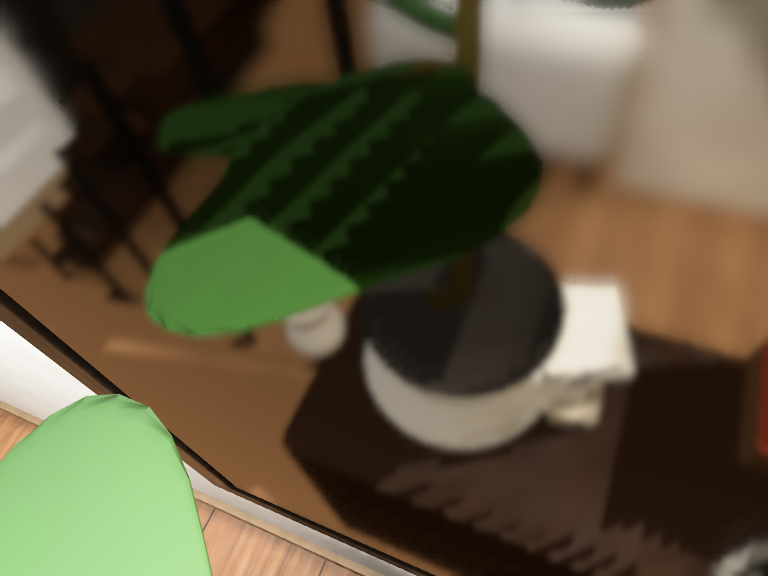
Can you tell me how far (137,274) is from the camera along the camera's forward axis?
23.2 centimetres

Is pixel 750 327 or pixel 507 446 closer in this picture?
pixel 750 327

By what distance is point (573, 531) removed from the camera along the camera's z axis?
0.933 ft

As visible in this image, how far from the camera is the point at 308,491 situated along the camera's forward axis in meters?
0.525

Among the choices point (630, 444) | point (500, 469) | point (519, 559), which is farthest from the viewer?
point (519, 559)

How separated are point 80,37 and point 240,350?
16.1 centimetres

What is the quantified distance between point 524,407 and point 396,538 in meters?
0.413

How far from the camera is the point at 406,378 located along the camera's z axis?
20.8 cm

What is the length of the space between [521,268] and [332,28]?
66 mm

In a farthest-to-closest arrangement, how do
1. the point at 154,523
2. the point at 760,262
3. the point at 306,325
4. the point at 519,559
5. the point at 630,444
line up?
the point at 519,559, the point at 154,523, the point at 306,325, the point at 630,444, the point at 760,262

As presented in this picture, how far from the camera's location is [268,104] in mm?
117

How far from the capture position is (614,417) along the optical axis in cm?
16.9

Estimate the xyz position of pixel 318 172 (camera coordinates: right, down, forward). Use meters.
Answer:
(-0.015, -0.027, 0.129)

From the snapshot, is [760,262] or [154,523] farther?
[154,523]

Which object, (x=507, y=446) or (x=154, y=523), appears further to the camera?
(x=154, y=523)

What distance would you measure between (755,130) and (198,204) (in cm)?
13.7

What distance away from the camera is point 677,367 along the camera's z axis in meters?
0.136

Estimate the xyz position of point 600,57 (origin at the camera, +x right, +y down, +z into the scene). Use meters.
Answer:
(0.032, -0.034, 0.081)

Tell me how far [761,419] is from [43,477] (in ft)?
1.162

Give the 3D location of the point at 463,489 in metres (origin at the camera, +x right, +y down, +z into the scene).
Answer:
(0.043, 0.109, 0.303)

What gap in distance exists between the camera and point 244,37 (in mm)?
105

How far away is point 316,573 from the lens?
1603 mm

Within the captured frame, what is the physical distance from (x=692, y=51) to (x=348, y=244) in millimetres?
92
